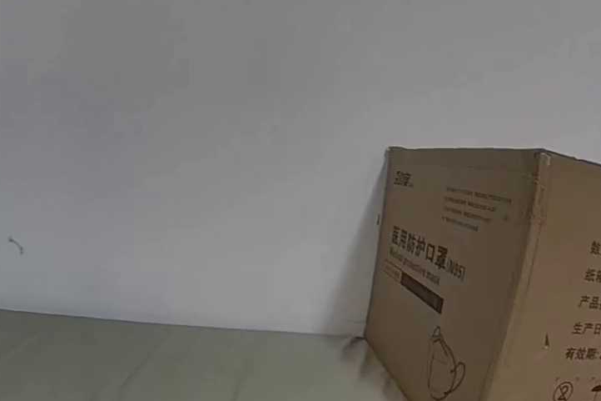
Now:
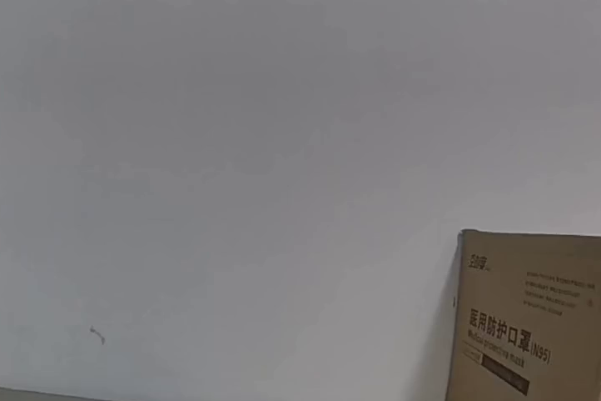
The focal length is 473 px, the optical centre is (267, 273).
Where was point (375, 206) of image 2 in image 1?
[300, 117]
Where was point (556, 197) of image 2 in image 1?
[491, 122]
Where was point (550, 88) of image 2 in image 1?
[493, 14]
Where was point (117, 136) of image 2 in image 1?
[40, 42]
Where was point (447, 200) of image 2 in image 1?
[375, 116]
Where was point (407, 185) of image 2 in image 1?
[334, 98]
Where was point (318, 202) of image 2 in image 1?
[240, 111]
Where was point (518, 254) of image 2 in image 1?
[439, 170]
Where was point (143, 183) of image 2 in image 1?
[63, 90]
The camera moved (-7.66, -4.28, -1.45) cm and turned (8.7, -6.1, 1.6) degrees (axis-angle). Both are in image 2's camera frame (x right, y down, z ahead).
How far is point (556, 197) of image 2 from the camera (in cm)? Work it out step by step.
In image 1: (491, 122)
Lens distortion: too large to triangulate
Depth ≈ 112.3 cm
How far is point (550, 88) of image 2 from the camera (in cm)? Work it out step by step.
In image 1: (493, 14)
Lens distortion: too large to triangulate
Depth ≈ 109.3 cm
